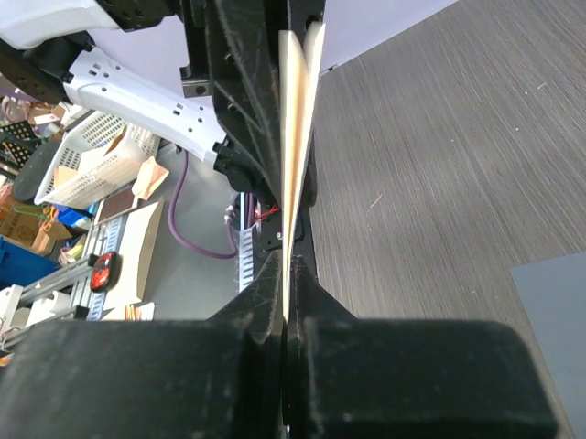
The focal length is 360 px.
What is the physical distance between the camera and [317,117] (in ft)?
2.048

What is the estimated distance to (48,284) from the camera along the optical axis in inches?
31.64

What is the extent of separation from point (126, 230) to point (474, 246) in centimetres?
66.3

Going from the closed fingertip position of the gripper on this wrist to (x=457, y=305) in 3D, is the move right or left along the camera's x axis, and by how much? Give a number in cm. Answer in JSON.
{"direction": "right", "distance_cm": 17.3}

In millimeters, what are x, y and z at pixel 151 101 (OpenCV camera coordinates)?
(-174, -144, 434)

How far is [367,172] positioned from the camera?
51.4 centimetres

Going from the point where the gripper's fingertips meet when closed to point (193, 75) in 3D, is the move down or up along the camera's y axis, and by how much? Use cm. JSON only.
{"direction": "up", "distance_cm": 9.8}

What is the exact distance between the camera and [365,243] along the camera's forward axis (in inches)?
18.16

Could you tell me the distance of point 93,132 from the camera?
1.005 m

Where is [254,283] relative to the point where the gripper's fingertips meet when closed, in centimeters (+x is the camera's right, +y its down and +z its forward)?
(-0.9, 0.1, -4.3)

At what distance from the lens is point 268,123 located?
16.1 cm

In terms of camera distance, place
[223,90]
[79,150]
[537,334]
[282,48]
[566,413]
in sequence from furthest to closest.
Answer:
[79,150] → [537,334] → [566,413] → [223,90] → [282,48]

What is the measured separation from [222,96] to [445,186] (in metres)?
0.335

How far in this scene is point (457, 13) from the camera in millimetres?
567

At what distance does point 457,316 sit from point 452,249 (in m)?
0.076

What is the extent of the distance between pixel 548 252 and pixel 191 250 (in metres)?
0.515

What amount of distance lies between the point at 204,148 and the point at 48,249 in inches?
118.30

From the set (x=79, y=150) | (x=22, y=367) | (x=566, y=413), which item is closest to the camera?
(x=22, y=367)

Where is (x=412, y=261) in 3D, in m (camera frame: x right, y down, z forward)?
(0.138, 0.049, 0.419)

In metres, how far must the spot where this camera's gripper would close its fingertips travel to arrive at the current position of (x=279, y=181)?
0.040

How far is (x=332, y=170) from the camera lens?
0.549 meters

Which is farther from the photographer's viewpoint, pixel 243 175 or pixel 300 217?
pixel 300 217

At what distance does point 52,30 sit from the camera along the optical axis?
1.099ft

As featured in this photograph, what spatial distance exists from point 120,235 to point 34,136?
3.078 m

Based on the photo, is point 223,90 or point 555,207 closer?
point 223,90

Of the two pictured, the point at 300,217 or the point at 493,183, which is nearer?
the point at 493,183

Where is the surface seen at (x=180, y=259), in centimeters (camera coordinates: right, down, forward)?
(-20.2, 7.1, 63.7)
